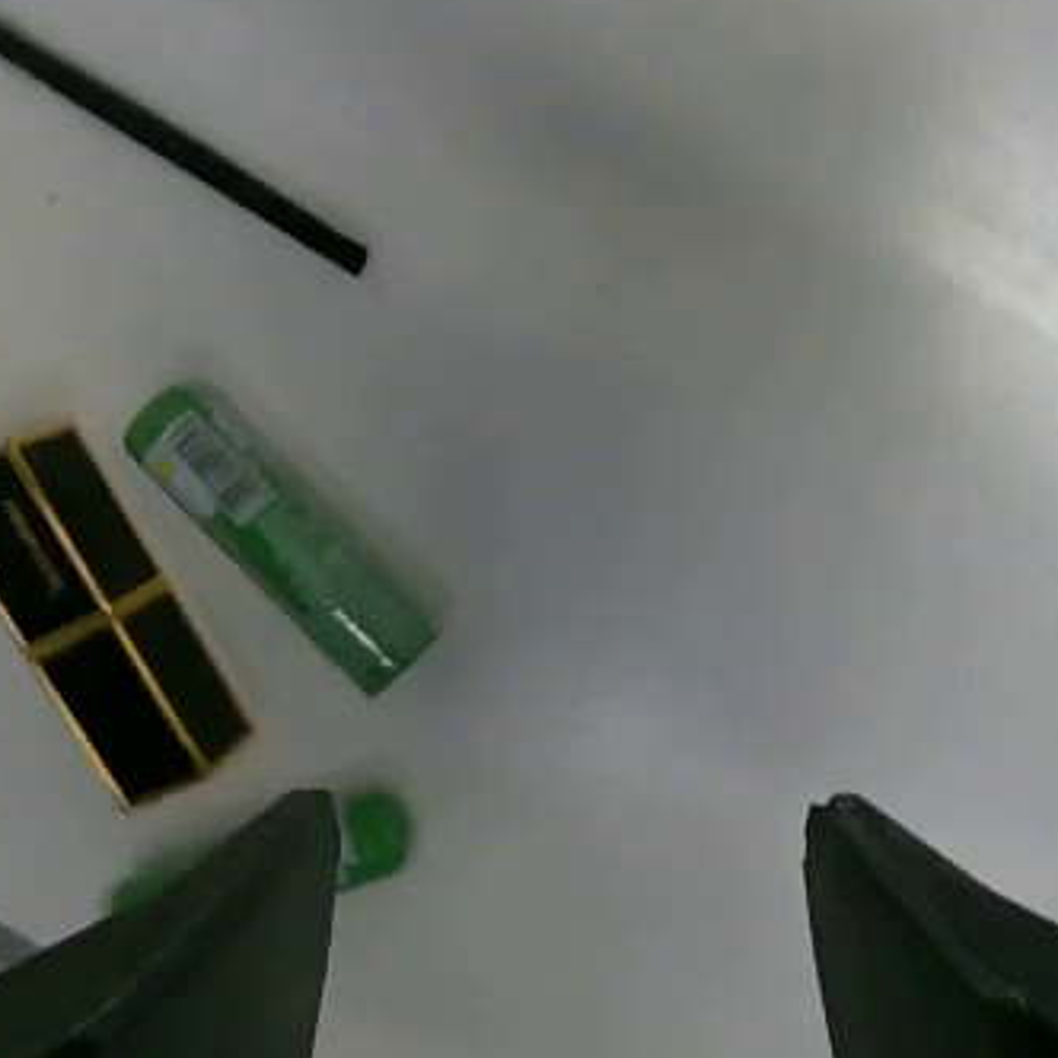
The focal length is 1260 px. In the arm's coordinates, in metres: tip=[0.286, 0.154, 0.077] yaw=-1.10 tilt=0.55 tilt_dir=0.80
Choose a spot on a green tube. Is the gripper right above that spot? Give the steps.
Green tube: at (199, 447)
Spot straight below the gripper: (671, 581)
Gap right in the picture ≈ -0.084 m
Gap up in the picture ≈ 0.026 m
Picture right, in the arm's axes = (cos(yaw), sin(yaw)) = (cos(-1.10), sin(-1.10)) = (0.454, -0.891)
Picture up, in the arm's axes = (-sin(yaw), cos(yaw)) = (0.891, 0.454)
Move = gap right · picture right + gap up · picture up = -0.084 · (0.454, -0.891) + 0.026 · (0.891, 0.454) = (-0.015, 0.087) m
Target = tip + move = (0.286, 0.154) + (-0.015, 0.087) = (0.271, 0.241) m
Distance to move = √((-0.015)² + 0.087²) = 0.088 m
Lined up (within 0.02 m)? 0.088 ≥ 0.02, so no
